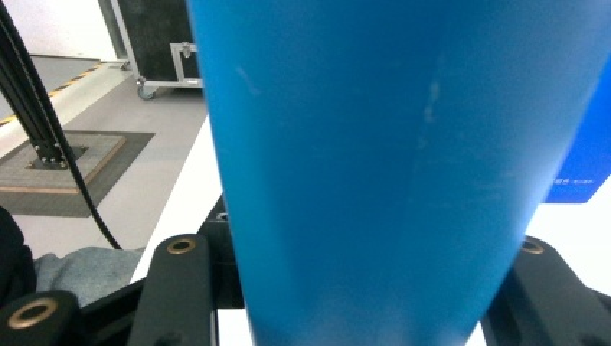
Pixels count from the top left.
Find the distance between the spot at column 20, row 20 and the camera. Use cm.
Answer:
about 245.6 cm
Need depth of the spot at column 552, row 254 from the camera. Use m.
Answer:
about 0.072 m
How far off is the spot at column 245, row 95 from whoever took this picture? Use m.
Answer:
about 0.038 m
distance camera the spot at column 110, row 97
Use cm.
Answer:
about 200.9 cm
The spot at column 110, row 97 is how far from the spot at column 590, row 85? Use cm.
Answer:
about 240.3 cm
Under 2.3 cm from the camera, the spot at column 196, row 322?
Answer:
nope
